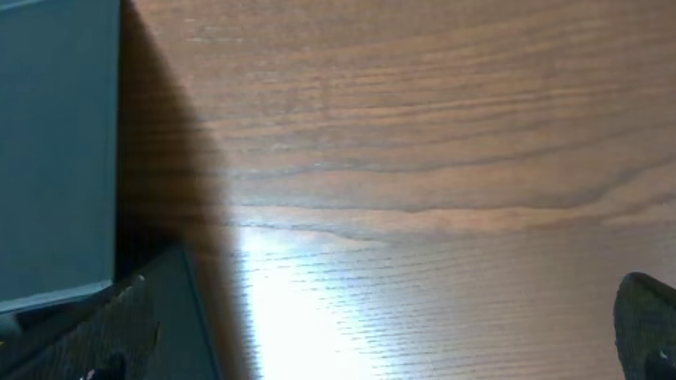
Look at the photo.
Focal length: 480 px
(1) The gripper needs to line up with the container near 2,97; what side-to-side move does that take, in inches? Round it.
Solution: left: 9
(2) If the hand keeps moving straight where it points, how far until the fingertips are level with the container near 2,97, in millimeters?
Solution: 183
